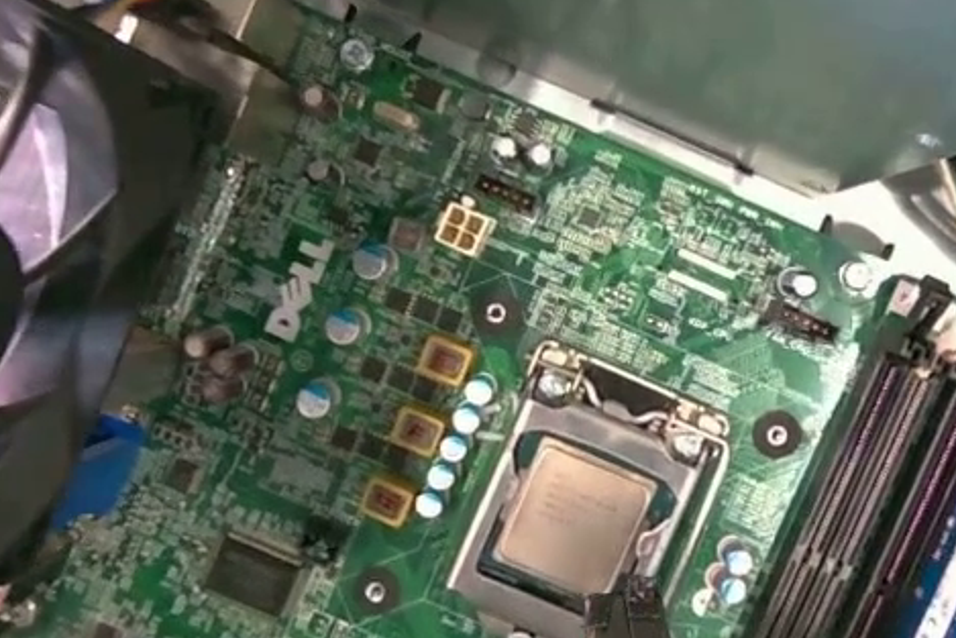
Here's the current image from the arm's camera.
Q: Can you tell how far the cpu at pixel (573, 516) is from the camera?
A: 0.194 metres
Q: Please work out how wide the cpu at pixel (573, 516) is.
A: 0.031 metres
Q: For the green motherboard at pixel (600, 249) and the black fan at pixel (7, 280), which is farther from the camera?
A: the green motherboard
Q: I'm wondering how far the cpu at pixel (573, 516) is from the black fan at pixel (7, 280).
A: 0.127 metres
